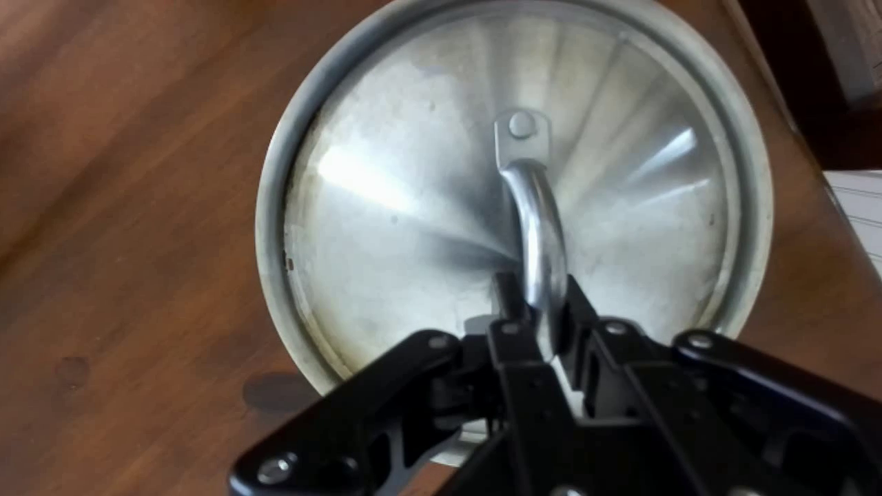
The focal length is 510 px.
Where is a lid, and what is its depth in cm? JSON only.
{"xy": [396, 240], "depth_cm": 18.7}
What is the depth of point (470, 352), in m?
0.126
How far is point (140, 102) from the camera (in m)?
0.237
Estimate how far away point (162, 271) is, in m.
0.261
